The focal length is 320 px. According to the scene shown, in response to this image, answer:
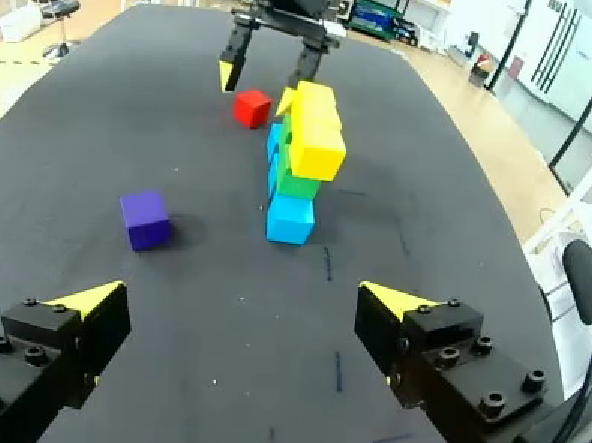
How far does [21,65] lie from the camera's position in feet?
4.668

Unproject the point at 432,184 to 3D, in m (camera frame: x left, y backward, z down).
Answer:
(-0.172, -0.370, -0.041)

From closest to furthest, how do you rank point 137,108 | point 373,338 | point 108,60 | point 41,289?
point 373,338 → point 41,289 → point 137,108 → point 108,60

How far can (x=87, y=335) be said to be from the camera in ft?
0.223

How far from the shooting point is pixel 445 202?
1.163ft

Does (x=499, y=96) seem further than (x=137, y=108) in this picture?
Yes

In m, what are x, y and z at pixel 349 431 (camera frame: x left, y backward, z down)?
(-0.040, -0.176, 0.142)

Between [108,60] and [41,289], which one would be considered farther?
[108,60]

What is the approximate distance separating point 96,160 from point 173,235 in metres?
0.114

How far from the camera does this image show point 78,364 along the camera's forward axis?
0.063m

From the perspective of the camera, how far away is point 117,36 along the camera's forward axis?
1.352 ft

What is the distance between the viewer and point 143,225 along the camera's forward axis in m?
0.197

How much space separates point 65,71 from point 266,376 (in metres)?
0.451

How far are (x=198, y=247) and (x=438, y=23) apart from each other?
498.1 centimetres

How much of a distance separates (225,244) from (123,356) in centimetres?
11.5

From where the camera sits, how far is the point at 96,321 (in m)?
0.074

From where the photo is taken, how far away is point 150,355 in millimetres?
173

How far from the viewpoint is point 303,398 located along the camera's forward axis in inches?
7.27

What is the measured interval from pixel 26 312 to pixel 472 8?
17.596 feet

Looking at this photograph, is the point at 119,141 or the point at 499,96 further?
the point at 499,96

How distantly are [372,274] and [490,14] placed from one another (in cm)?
537.3

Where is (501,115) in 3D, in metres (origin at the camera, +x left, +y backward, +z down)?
(-2.472, -3.019, -1.116)

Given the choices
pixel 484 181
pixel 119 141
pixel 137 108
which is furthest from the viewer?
pixel 484 181
